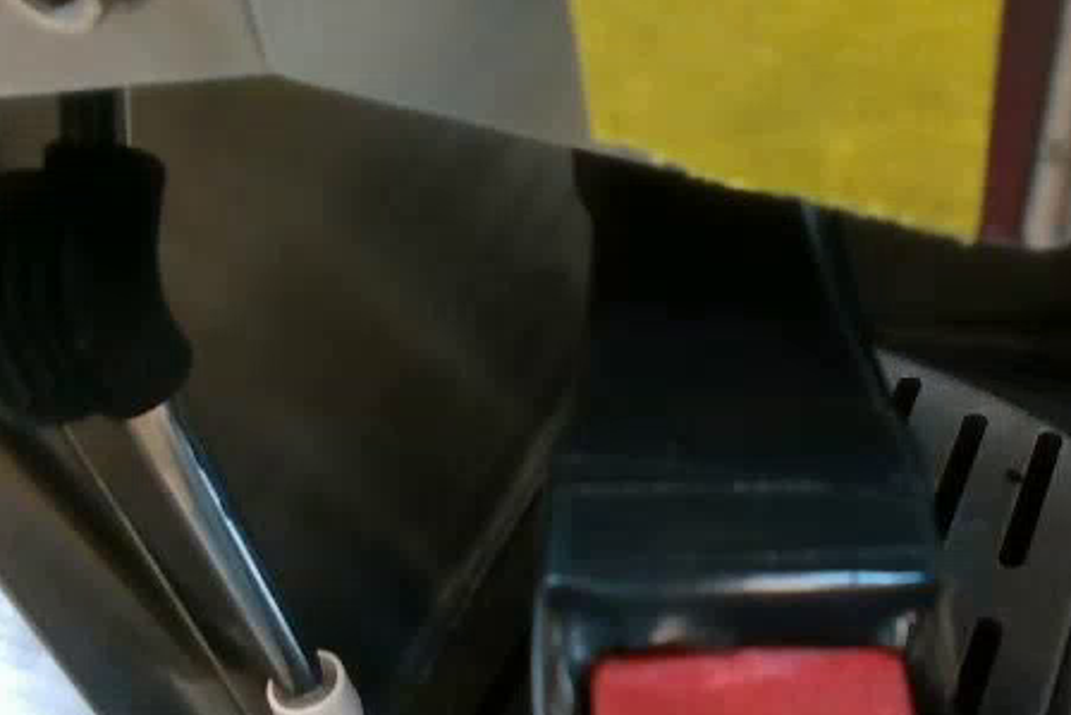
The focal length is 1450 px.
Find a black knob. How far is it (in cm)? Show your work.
Location: (46, 288)
Endpoints: (39, 167), (77, 420)
Size in the image = √((77 − 39)² + (420 − 167)²) = 256 px
Actual size ≈ 2.7 cm
Depth = focal length × actual size / size in the image = 1450 × 2.7 / 256 = 15.3 cm
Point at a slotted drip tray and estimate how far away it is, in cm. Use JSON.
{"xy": [990, 527], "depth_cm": 28.1}
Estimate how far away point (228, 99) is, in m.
0.18
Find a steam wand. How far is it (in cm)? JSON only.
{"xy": [225, 551], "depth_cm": 19.3}
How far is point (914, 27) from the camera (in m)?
0.08
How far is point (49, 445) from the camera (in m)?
0.17
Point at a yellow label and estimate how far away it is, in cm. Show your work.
Location: (787, 25)
Endpoints: (582, 58), (995, 58)
Size in the image = 995 − 582 = 413 px
Actual size ≈ 2.4 cm
Depth = focal length × actual size / size in the image = 1450 × 2.4 / 413 = 8.4 cm
